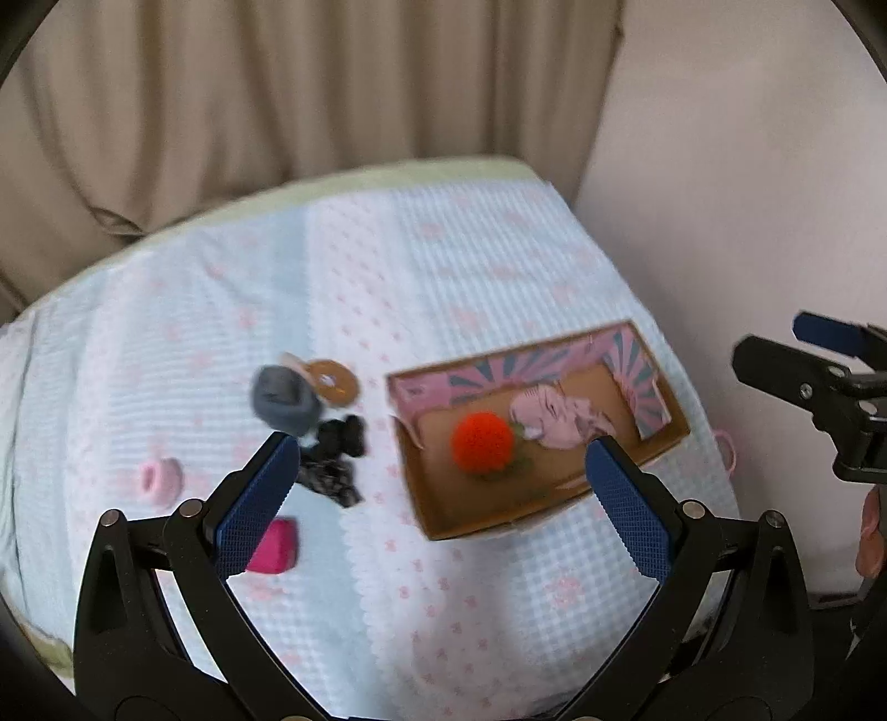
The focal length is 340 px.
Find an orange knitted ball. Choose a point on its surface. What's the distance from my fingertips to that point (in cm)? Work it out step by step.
Where the fingertips would meet: pixel (441, 436), depth ≈ 13.1 cm
Orange knitted ball: pixel (481, 442), depth ≈ 33.6 cm
Ahead = object depth - fingertip depth = 33.6 - 13.1 = 20.5 cm
Right of the fingertips ≈ 4.0 cm
Down from the fingertips ≈ 6.3 cm
Total distance = √(ahead² + right² + down²) = √(20.5² + 4.0² + 6.3²) = 21.8 cm
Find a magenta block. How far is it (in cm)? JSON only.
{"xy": [275, 547], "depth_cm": 28.2}
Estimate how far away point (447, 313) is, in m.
0.481
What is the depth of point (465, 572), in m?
0.300
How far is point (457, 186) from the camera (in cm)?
67.2
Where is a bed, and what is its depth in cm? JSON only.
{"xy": [444, 267], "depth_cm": 53.2}
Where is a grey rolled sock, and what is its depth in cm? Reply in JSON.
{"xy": [286, 400], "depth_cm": 34.5}
